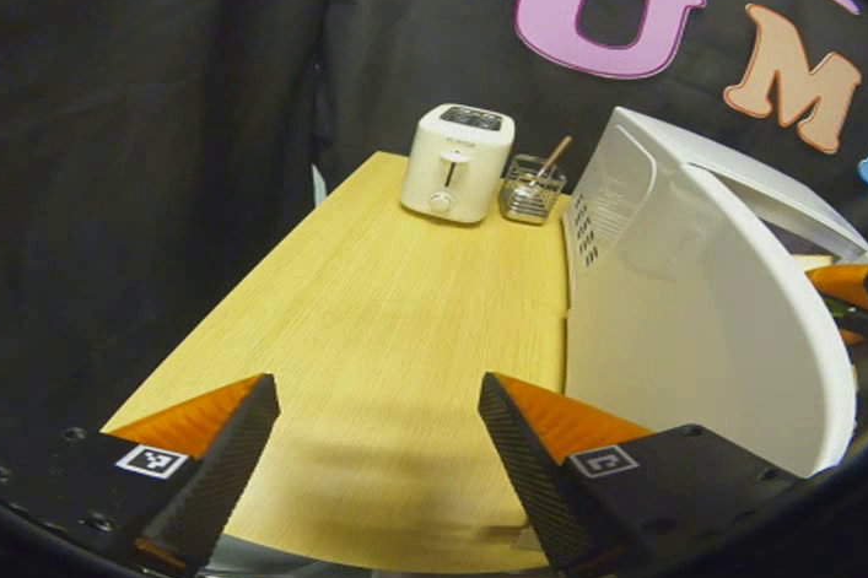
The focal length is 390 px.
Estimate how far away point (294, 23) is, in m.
0.517
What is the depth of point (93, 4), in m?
0.238
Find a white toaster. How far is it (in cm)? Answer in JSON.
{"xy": [461, 149], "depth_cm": 45.7}
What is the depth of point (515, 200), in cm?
56.2
